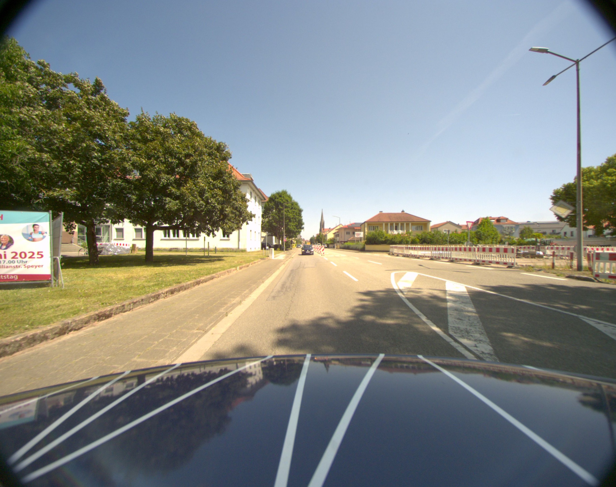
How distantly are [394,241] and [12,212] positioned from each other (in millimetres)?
35258

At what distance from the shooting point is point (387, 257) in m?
21.8

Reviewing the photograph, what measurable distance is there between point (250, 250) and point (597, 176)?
45828 millimetres

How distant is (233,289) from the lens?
24.9 feet

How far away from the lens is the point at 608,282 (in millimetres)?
7200

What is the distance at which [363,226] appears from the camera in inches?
2244

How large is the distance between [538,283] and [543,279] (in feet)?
2.88

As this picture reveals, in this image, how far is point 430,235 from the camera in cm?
2993

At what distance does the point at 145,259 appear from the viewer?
1836cm

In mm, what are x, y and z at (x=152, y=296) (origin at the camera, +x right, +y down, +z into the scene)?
(-4003, 1281, 5513)

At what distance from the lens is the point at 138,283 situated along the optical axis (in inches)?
283

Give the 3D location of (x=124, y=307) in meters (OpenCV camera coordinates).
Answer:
(-3.93, 1.30, 4.60)

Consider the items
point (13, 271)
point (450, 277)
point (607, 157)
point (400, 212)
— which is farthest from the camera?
point (400, 212)

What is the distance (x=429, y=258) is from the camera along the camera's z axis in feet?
57.4

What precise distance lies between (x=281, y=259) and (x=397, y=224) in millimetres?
41695

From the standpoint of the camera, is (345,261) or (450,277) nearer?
(450,277)

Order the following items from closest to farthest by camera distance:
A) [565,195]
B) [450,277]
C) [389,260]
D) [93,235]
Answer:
[450,277], [93,235], [389,260], [565,195]

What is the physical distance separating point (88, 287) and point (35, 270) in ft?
3.99

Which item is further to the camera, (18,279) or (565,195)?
(565,195)

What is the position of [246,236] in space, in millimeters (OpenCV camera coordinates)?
(-9110, -1407, 31489)

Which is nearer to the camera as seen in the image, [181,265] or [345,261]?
[181,265]

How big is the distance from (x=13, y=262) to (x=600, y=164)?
49056 millimetres

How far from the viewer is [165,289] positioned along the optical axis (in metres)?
6.24
